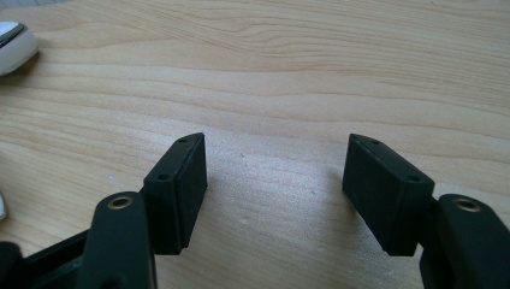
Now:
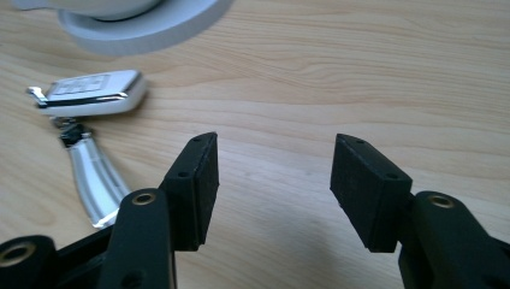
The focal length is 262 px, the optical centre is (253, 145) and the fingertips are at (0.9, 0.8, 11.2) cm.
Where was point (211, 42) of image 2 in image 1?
out of view
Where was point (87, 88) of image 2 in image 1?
out of view
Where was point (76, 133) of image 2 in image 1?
out of view
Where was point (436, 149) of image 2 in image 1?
[391, 124]
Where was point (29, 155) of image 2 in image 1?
out of view
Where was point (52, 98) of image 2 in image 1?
out of view
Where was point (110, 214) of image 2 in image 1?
out of view
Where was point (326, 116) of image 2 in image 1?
[268, 85]
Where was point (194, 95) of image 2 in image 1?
[104, 59]
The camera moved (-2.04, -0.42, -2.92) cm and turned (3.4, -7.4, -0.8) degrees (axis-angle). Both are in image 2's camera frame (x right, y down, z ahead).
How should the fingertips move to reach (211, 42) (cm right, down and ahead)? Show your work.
In image 1: out of view, so can't triangulate
Depth ≈ 21.3 cm
Right of the camera = (x - centre x) × depth / focal length = (211 - 253) × 21.3 / 262 = -3.4 cm
Down from the camera = (y - centre y) × depth / focal length = (42 - 145) × 21.3 / 262 = -8.4 cm
From the fingertips = (right, down, depth) - fingertips = (-3.4, -8.4, 21.3) - (0.9, 0.8, 11.2) = (-4.3, -9.2, 10.1) cm
Would the fingertips close on that exact spot? no
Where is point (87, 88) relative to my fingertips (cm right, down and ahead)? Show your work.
In image 1: out of view, so can't triangulate
Depth ≈ 16.4 cm
Right of the camera = (x - centre x) × depth / focal length = (87 - 253) × 16.4 / 262 = -10.4 cm
Down from the camera = (y - centre y) × depth / focal length = (88 - 145) × 16.4 / 262 = -3.6 cm
From the fingertips = (right, down, depth) - fingertips = (-10.4, -3.6, 16.4) - (0.9, 0.8, 11.2) = (-11.3, -4.4, 5.2) cm
Would the fingertips close on that exact spot? no
